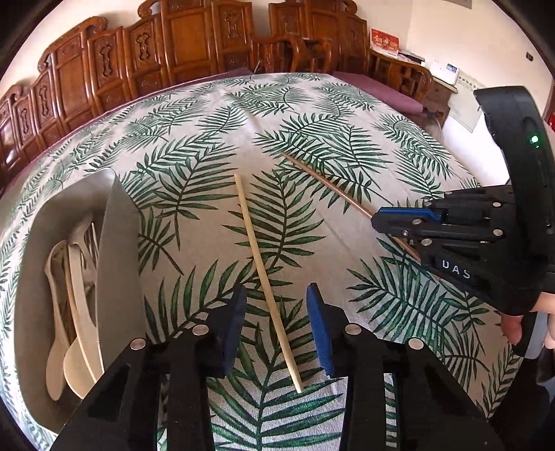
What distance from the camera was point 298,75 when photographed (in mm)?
481

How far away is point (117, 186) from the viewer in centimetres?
13.1

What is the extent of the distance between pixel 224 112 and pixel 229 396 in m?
0.369

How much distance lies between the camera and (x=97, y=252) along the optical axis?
0.455ft

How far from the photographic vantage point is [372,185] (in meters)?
0.212

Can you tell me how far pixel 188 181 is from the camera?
204 millimetres

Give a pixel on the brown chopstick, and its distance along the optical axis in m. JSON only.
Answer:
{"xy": [330, 183], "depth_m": 0.196}

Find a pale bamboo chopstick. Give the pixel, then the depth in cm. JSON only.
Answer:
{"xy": [265, 277], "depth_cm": 14.6}

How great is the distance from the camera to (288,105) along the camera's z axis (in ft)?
1.070

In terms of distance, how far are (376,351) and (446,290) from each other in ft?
0.471

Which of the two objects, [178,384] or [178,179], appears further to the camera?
[178,179]

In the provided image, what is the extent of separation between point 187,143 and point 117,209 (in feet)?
0.519

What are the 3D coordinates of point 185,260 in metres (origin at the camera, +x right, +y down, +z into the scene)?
(-0.071, 0.019, 0.154)

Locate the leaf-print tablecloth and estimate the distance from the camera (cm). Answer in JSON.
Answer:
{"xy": [312, 115], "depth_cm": 30.4}

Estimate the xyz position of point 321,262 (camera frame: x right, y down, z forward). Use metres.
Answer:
(0.033, 0.020, 0.158)

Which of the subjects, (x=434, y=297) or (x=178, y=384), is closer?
(x=178, y=384)

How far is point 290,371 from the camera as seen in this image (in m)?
0.111

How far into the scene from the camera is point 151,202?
187mm

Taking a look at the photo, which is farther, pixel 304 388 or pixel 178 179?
pixel 178 179

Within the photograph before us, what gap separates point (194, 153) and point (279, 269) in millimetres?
180
